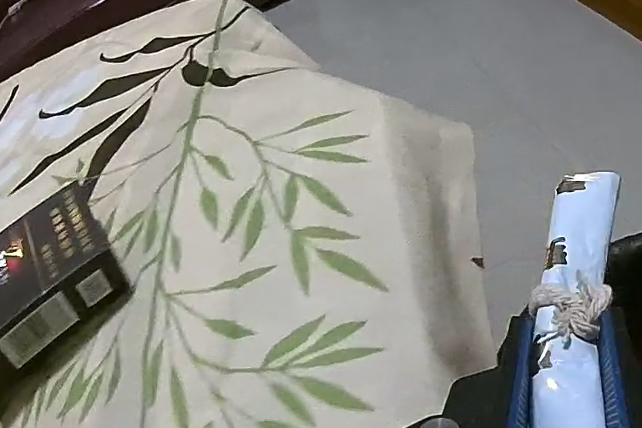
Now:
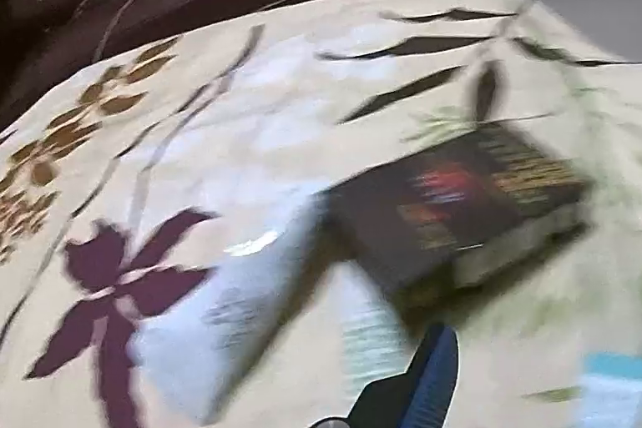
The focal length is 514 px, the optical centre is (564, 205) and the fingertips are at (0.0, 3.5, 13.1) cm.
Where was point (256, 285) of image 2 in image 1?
out of view
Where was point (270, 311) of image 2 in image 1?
out of view
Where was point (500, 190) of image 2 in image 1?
[42, 264]
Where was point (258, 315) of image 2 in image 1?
out of view
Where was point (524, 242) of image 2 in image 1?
[68, 316]
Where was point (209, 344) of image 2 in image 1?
out of view
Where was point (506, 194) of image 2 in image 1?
[44, 268]
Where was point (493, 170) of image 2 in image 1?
[46, 241]
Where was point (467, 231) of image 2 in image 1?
[3, 315]
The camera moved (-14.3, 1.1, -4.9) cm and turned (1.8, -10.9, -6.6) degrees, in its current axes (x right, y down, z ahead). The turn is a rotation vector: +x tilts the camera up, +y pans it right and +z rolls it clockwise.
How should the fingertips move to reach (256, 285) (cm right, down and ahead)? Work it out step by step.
Match in image 1: out of view, so can't triangulate
Estimated depth ≈ 15.7 cm
Right of the camera ≈ -11.0 cm
Down from the camera ≈ 2.9 cm
Offset = (right, down, depth) - fingertips = (-11.0, 2.9, 15.7) - (0.0, 3.5, 13.1) = (-11.0, -0.6, 2.6) cm
Between the fingers? no
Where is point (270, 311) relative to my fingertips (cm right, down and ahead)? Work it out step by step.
Match in image 1: out of view, so can't triangulate
Estimated depth ≈ 16.1 cm
Right of the camera ≈ -10.7 cm
Down from the camera ≈ 3.9 cm
Offset = (right, down, depth) - fingertips = (-10.7, 3.9, 16.1) - (0.0, 3.5, 13.1) = (-10.7, 0.4, 3.0) cm
Between the fingers? no
